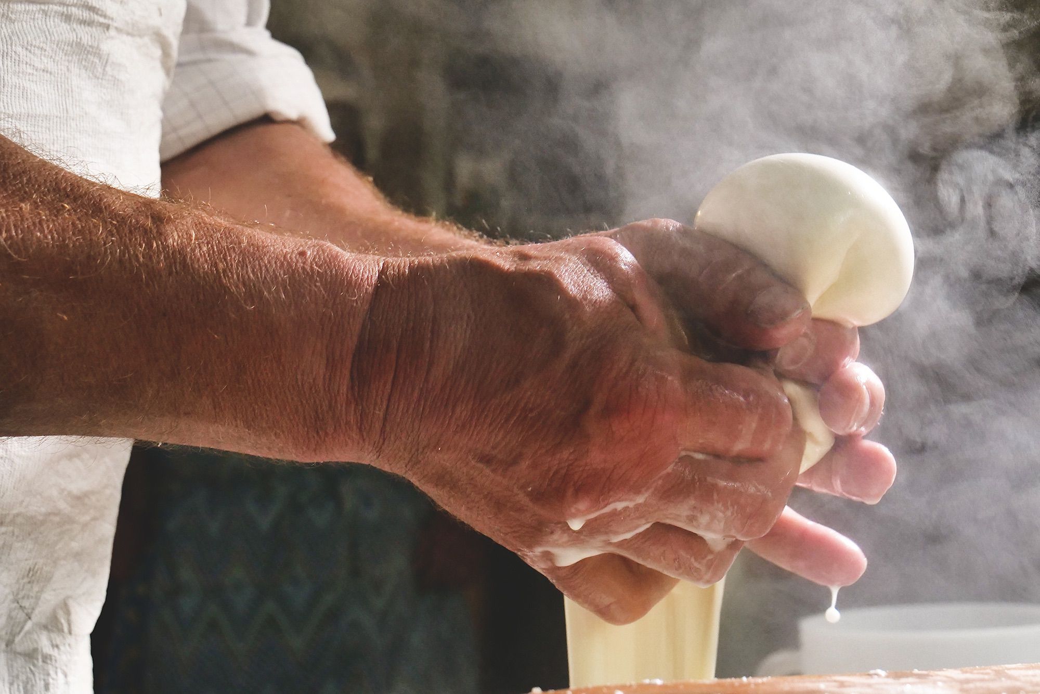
[request] What would the ball of mozzarella near (815, 247) measure tip to tip?
A: 10.0 cm
B: 20.7 cm
[reply] A
[request] Could you estimate how far the ball of mozzarella near (815, 247) is from the camera?
A: 75.7 cm
B: 34.5 cm
[reply] B
